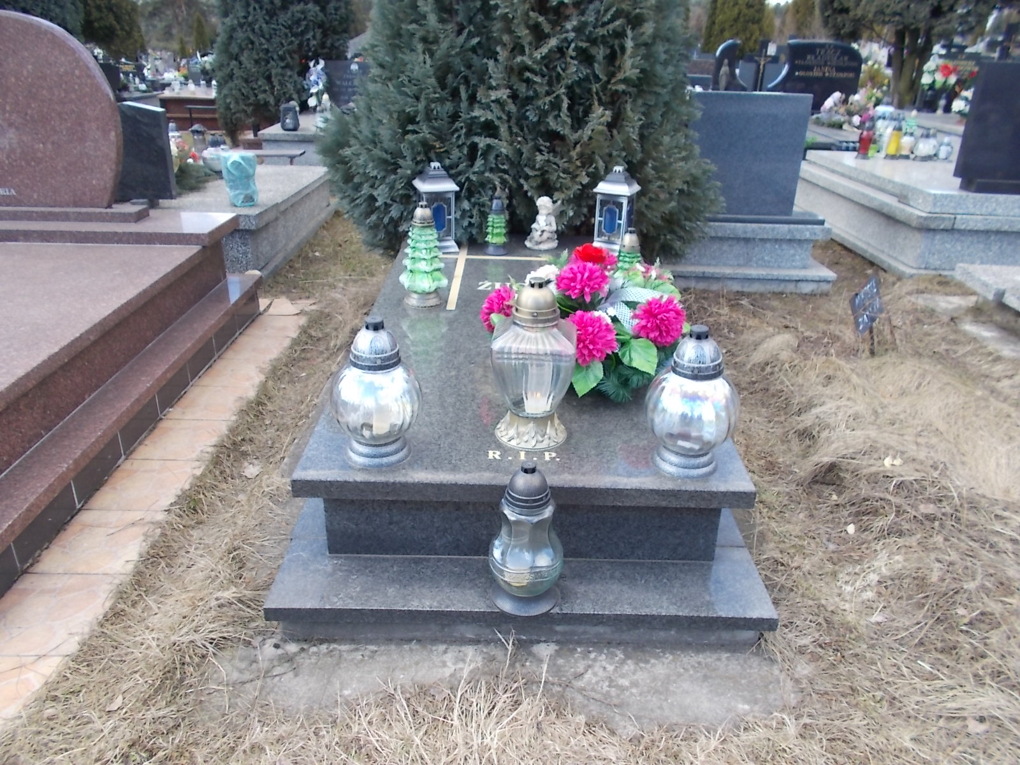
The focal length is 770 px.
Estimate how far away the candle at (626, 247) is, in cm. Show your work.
Edges: (631, 227), (626, 271)
Real size ≈ 16.7 cm
Size in the image = √((631 − 626)² + (271 − 227)²) = 44 px
Distance = focal length × real size / size in the image = 770 × 16.7 / 44 = 292.2 cm
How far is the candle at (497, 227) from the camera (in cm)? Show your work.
Edges: (498, 191), (496, 255)
Real size ≈ 27.4 cm
Size in the image = √((498 − 496)² + (255 − 191)²) = 64 px
Distance = focal length × real size / size in the image = 770 × 27.4 / 64 = 329.7 cm
